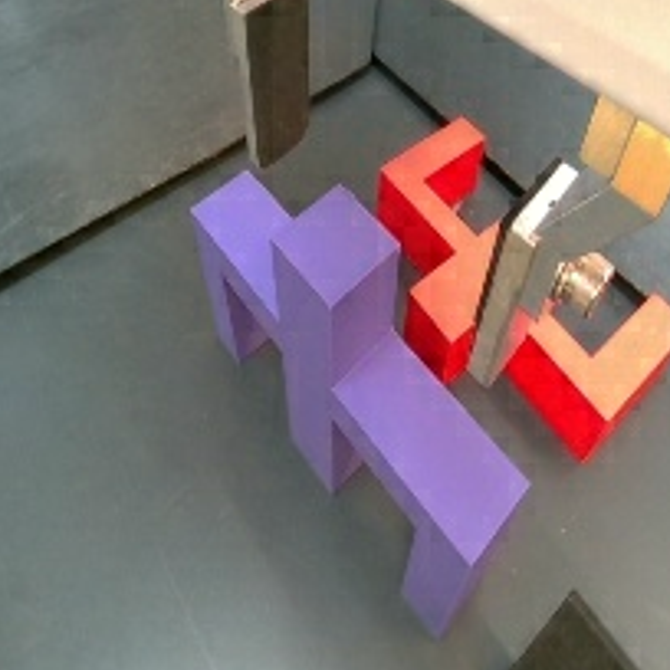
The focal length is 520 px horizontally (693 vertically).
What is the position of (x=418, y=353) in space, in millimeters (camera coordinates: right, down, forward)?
(43, 7, 265)

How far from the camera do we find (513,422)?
0.25 metres

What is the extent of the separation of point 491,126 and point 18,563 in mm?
318

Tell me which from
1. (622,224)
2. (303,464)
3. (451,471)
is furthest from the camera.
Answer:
(303,464)

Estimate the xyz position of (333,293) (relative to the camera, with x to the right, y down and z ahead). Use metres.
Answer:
(0.000, -0.009, 0.156)

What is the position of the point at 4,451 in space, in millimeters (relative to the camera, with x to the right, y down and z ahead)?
(-155, 41, 242)

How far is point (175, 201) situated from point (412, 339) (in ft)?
0.54

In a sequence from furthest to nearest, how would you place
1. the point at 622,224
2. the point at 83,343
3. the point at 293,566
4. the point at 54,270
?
the point at 54,270 > the point at 83,343 > the point at 293,566 > the point at 622,224

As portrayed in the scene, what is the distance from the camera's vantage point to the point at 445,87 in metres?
0.36

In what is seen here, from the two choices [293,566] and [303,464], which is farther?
[303,464]

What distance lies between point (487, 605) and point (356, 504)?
6.3 cm

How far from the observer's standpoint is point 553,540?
0.733ft

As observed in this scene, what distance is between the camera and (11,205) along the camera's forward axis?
28.2cm

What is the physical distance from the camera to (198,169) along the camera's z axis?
1.109 ft

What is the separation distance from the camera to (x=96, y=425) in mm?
250

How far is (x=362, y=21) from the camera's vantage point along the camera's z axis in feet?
1.25

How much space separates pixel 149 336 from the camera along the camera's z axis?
0.901 ft

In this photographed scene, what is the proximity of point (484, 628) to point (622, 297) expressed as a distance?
0.17m

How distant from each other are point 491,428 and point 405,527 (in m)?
0.06

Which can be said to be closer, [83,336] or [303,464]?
[303,464]

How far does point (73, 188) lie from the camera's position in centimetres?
29.6

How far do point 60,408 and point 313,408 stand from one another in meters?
0.14

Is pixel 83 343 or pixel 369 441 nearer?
pixel 369 441
